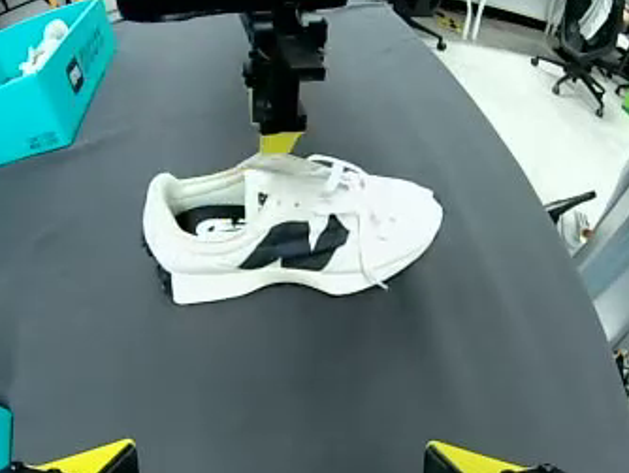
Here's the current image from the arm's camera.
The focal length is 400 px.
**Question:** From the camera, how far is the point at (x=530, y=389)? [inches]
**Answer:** The point at (x=530, y=389) sits about 13.1 inches away.

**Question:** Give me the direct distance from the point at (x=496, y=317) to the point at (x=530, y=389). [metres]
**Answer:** It's about 0.083 metres.

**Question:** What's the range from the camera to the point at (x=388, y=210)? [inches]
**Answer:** I'd estimate 14.9 inches.

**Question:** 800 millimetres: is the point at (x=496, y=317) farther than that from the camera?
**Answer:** nope

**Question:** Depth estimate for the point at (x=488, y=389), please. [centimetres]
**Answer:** It's about 33.1 centimetres away.

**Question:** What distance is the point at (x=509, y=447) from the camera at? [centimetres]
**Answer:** I'd estimate 29.6 centimetres.

